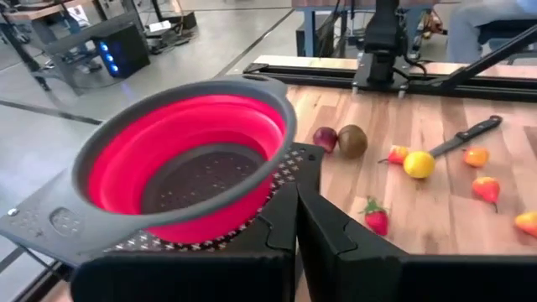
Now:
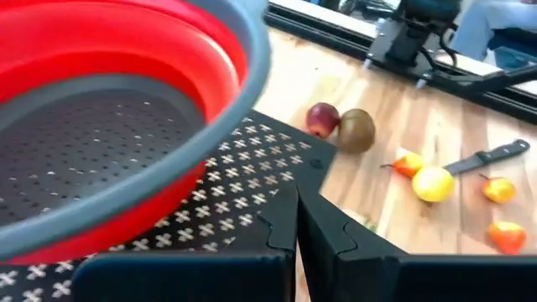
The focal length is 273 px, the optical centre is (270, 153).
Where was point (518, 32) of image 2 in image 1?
[502, 23]
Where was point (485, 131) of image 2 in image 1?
[463, 116]
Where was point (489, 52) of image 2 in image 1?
[483, 46]
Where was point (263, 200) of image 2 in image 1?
[285, 182]
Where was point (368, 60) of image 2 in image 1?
[355, 88]
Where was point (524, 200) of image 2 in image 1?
[503, 160]
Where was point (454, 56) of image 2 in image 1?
[422, 66]
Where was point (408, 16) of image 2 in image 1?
[373, 48]
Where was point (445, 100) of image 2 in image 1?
[425, 100]
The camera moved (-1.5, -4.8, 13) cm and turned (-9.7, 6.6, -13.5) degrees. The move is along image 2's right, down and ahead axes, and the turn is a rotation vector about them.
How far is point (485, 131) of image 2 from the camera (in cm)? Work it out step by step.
In image 1: (463, 116)
Lens distortion: small
Corrected for the turn = (463, 116) rotated by (9.7, -6.6, 13.5) degrees = (431, 113)
Parallax in x = 431 - 485 = -54 px
Pixels from centre = 431 - 270 = 161 px
Depth = (focal length × move right - pixels from centre × move ahead) / parallax = (273 × (-1.5) - 161 × 13) / (-54) = (-409.5 - 2093) / (-54) = -2502.5 / (-54) = 46.3 cm
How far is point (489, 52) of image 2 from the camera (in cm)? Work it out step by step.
In image 1: (483, 46)
Lens distortion: small
Corrected for the turn = (483, 46) rotated by (9.7, -6.6, 13.5) degrees = (471, 51)
Parallax in x = 471 - 489 = -18 px
Pixels from centre = 471 - 270 = 201 px
Depth = (focal length × move right - pixels from centre × move ahead) / parallax = (273 × (-1.5) - 201 × 13) / (-18) = (-409.5 - 2613) / (-18) = -3022.5 / (-18) = 167.9 cm
